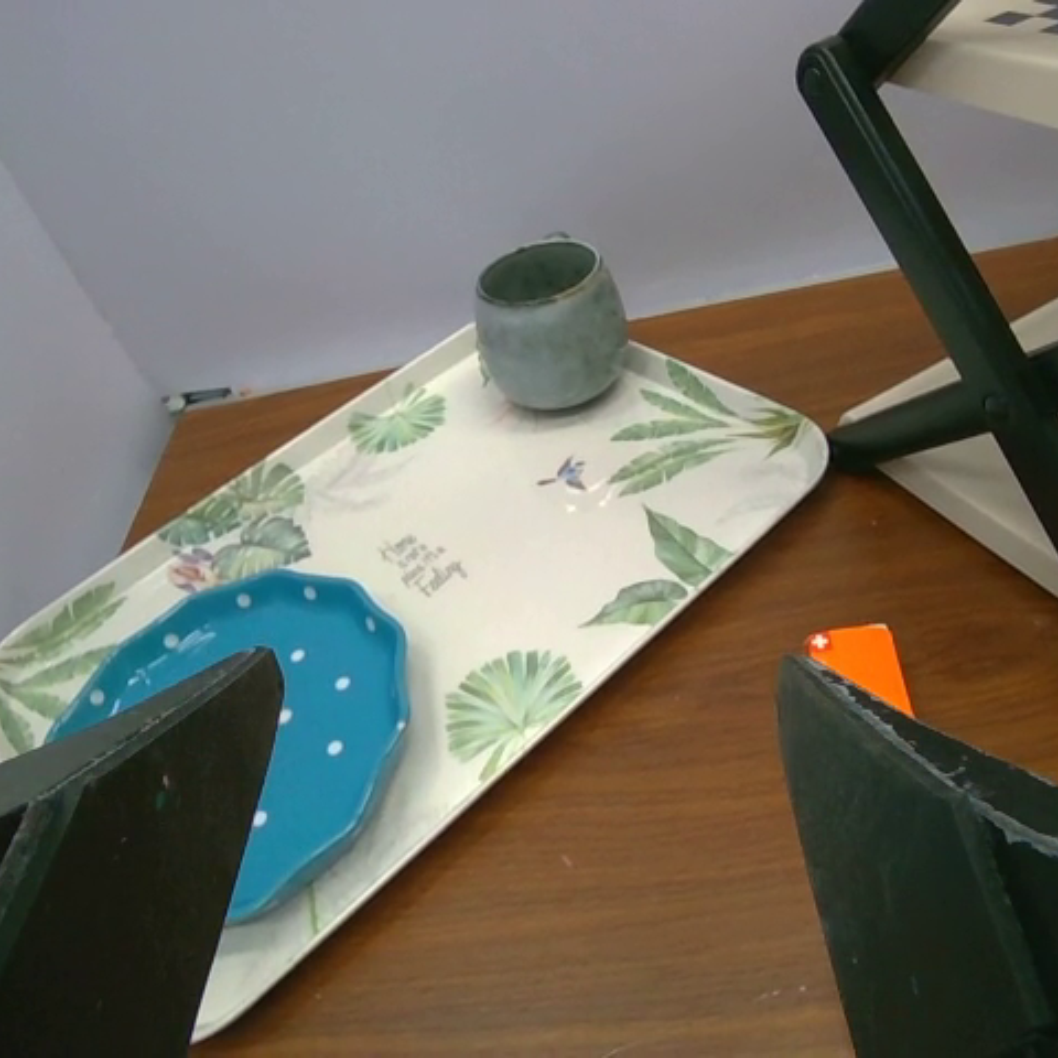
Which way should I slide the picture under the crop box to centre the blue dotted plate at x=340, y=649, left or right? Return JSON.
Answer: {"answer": "right"}
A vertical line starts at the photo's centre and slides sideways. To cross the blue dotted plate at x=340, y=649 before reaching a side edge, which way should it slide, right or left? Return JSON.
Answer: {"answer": "left"}
